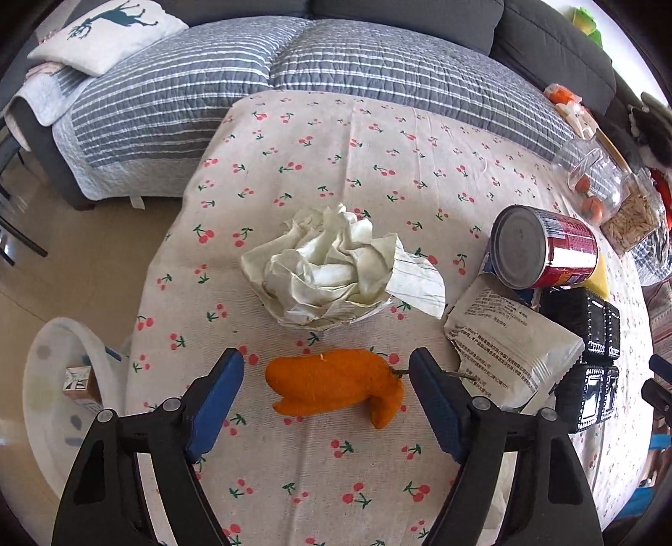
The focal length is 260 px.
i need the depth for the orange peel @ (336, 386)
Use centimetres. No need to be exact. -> 11 centimetres.
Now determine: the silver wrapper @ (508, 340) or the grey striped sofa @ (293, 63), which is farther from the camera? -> The grey striped sofa is further.
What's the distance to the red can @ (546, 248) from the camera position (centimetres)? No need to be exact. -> It's 10 centimetres away.
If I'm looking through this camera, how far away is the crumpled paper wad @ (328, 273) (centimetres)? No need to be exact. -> 10 centimetres.
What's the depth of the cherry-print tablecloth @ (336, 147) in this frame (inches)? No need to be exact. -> I'd say 8 inches.
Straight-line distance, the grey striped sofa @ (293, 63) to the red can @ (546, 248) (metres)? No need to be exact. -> 0.36 metres or so.
